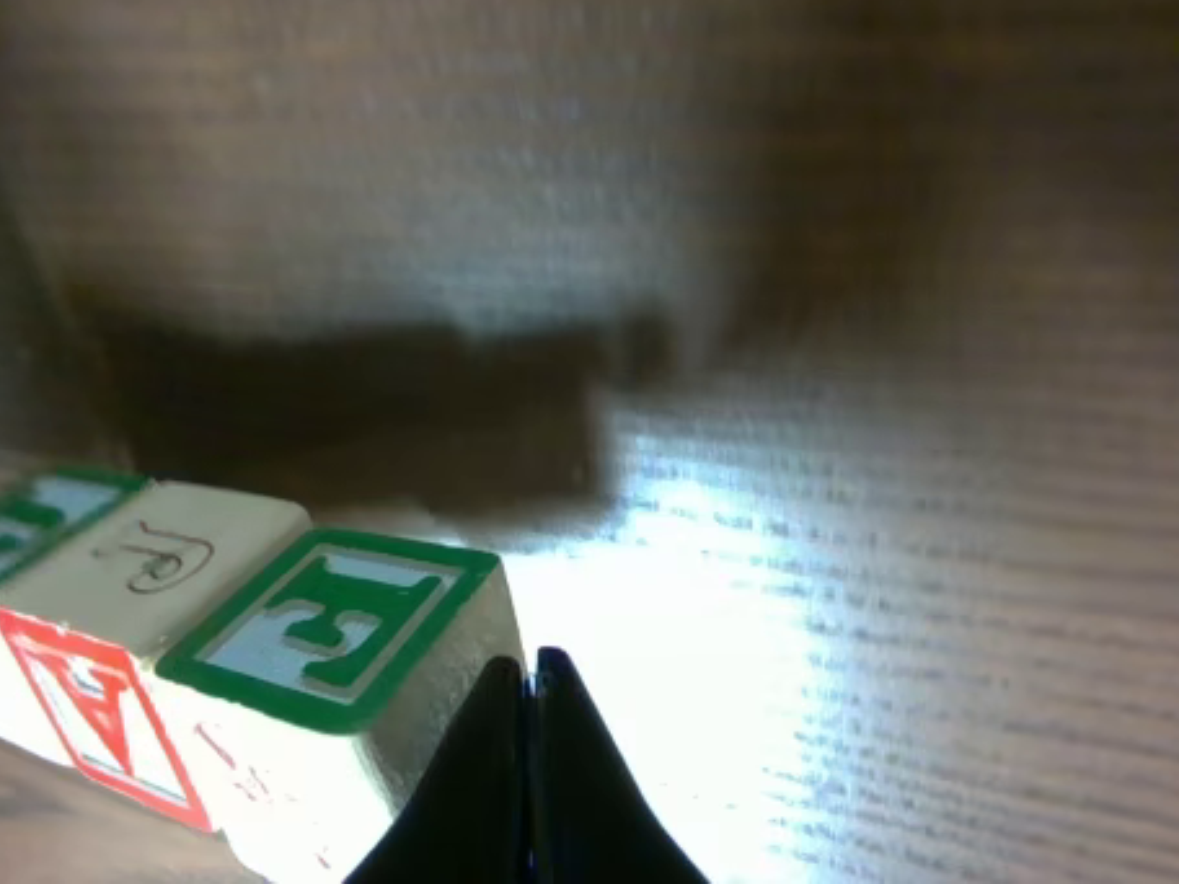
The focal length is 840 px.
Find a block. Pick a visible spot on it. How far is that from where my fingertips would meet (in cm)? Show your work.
Where the fingertips would meet: pixel (502, 723), depth ~ 9.5 cm
Block: pixel (314, 681), depth ~ 9.0 cm
Forward = object depth - fingertip depth = 9.0 - 9.5 = -0.5 cm
Right of the fingertips ~ -2.0 cm
Down from the fingertips ~ -0.6 cm
Total distance = sqrt(forward**2 + right**2 + down**2) = sqrt((-0.5)**2 + (-2.0)**2 + (-0.6)**2) = 2.1 cm
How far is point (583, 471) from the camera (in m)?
0.13
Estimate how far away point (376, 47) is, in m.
0.12
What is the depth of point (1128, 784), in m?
0.12
